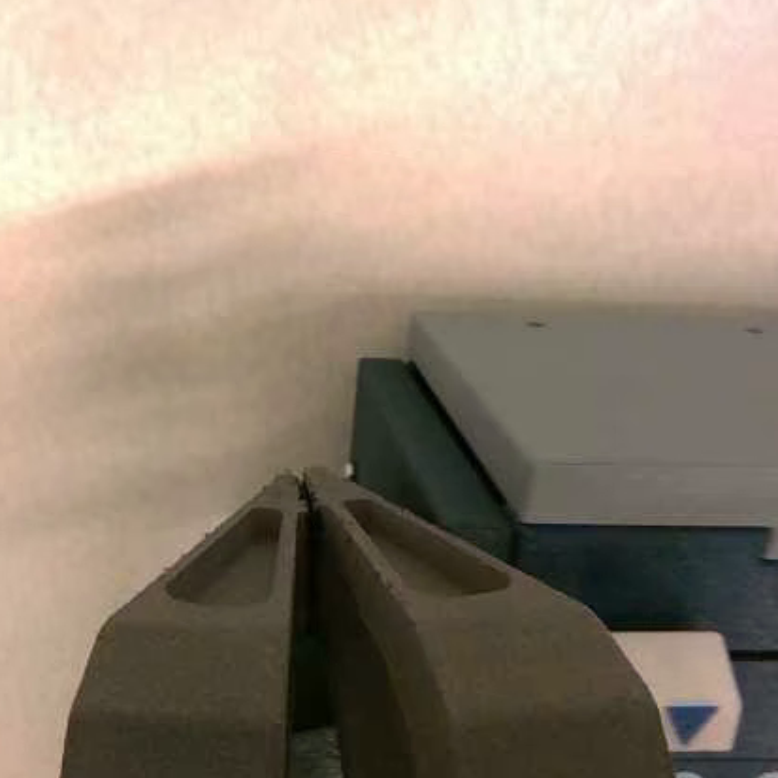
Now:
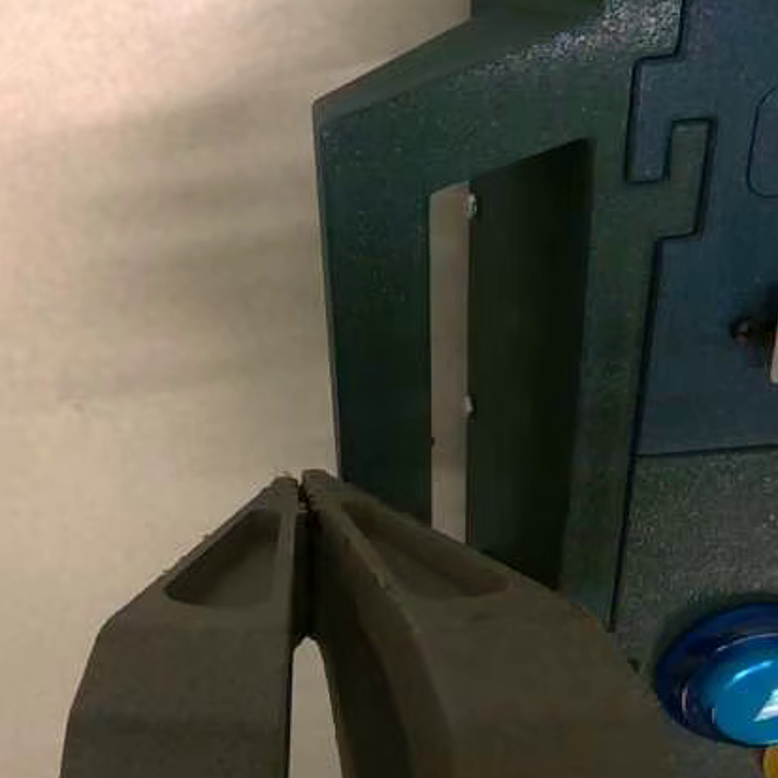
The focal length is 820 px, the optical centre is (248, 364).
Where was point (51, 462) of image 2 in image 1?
out of view
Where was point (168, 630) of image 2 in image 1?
on the gripper
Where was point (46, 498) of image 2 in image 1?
out of view
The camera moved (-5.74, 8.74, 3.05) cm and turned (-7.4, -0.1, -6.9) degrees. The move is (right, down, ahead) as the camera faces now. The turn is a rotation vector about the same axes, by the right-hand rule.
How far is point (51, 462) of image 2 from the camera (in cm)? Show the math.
Match in image 1: out of view, so can't triangulate
Depth by eye: about 24.3 cm
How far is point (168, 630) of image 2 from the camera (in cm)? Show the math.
Match in image 1: it moves with the camera, so can't triangulate
Depth by eye: about 8.2 cm
